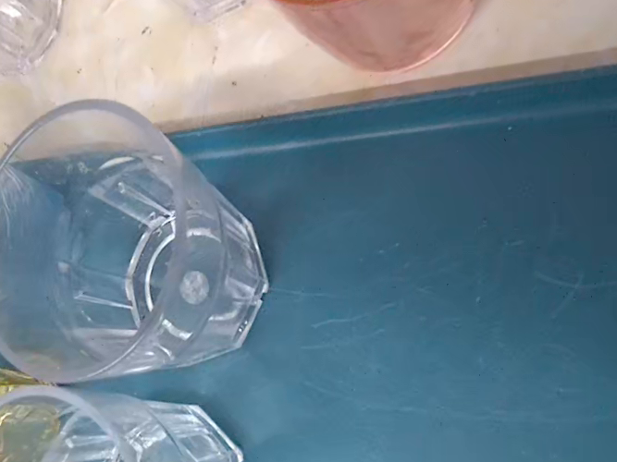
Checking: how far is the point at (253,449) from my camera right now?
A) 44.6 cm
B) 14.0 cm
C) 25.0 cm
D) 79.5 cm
C
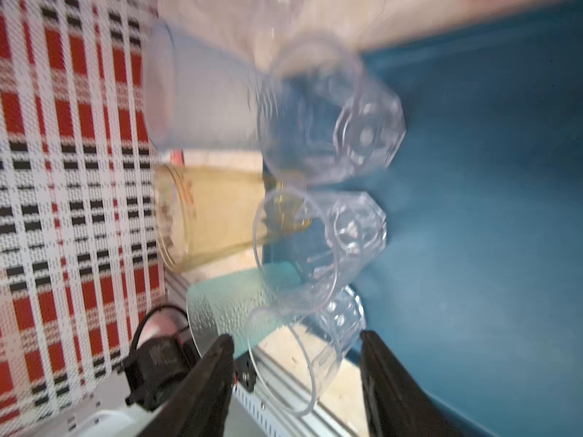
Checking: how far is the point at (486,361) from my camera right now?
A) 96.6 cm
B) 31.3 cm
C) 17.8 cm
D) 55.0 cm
C
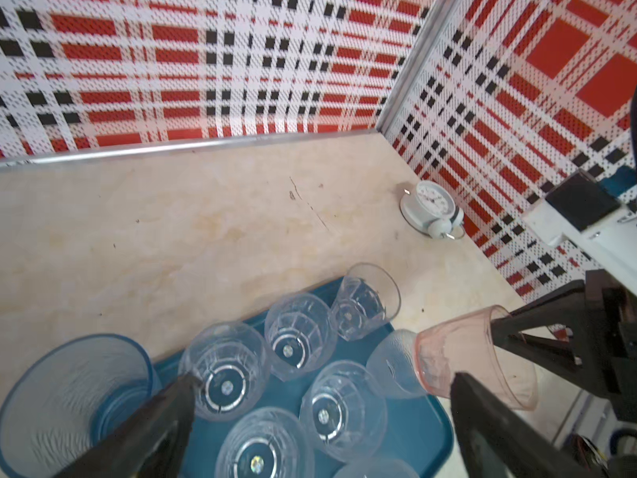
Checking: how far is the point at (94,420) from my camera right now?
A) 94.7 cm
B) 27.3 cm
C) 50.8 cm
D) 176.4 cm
B
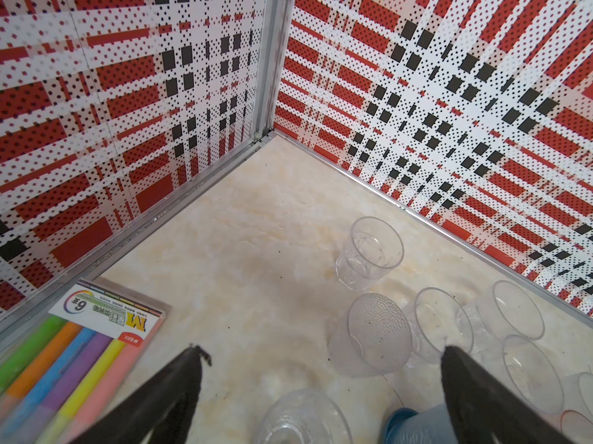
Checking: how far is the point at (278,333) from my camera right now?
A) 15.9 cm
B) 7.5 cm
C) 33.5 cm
C
